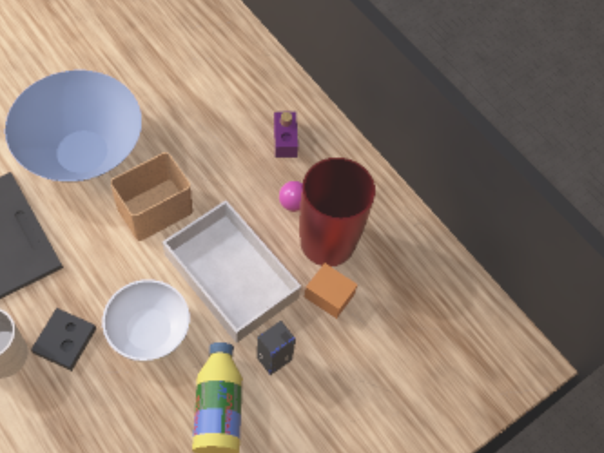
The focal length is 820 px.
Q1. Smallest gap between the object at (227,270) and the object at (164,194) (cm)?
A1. 2.9

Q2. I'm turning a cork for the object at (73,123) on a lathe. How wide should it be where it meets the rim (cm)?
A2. 18.3

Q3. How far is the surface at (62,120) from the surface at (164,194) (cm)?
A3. 19.0

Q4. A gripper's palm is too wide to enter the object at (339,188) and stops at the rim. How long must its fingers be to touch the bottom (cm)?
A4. 13.9

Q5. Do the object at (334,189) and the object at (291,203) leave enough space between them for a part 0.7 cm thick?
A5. yes

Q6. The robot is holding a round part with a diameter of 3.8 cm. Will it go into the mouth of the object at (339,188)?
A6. yes

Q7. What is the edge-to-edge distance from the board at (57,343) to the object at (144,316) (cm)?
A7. 1.9

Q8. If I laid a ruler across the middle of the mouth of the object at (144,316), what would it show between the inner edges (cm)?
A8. 10.3

